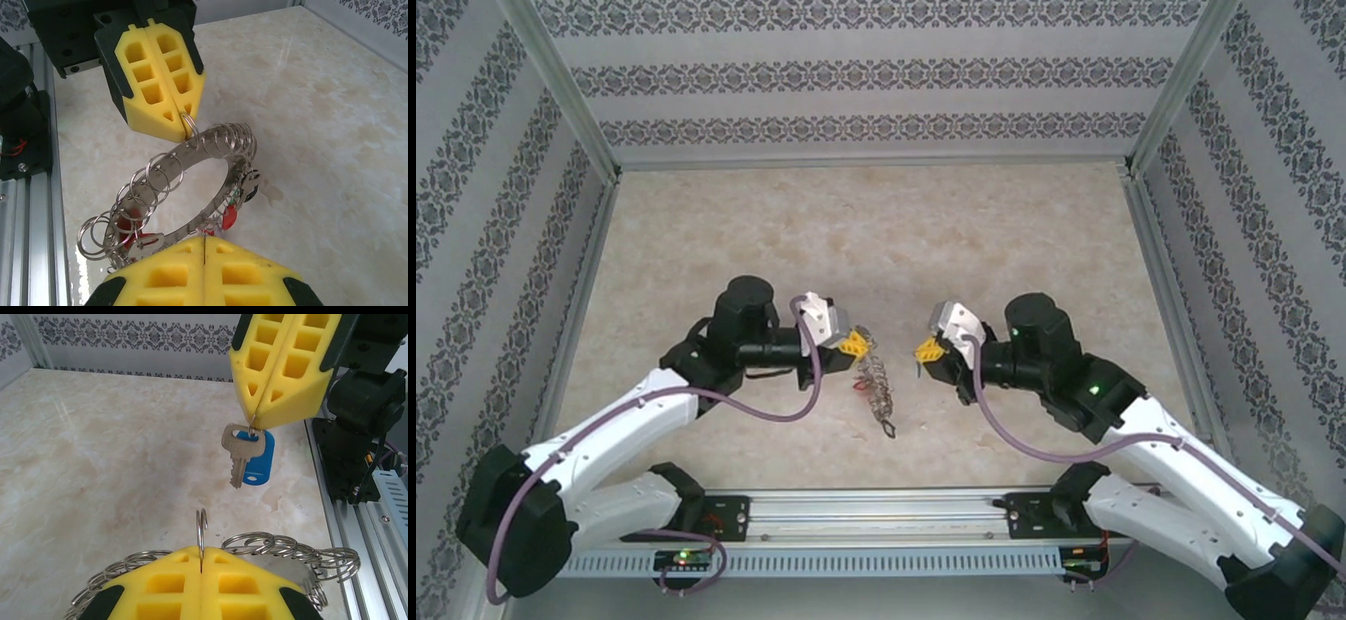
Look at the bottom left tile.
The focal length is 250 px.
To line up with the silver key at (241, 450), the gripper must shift right.
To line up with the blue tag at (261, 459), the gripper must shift right.
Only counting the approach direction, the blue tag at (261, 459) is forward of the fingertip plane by 68 millimetres.
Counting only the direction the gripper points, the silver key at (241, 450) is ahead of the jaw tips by 62 millimetres.
